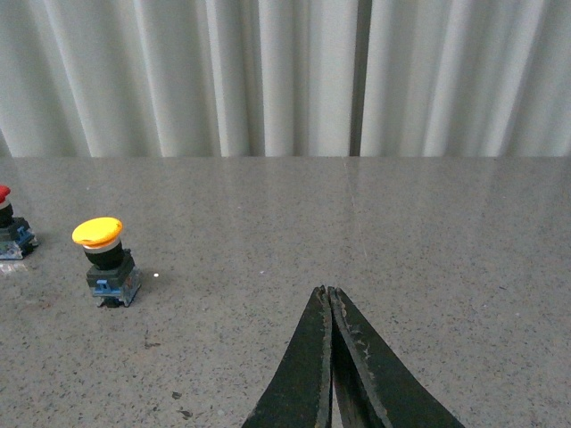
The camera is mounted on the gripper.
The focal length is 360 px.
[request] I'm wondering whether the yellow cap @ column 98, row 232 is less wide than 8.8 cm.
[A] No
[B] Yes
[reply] B
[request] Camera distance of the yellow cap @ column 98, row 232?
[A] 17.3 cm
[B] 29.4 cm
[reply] B
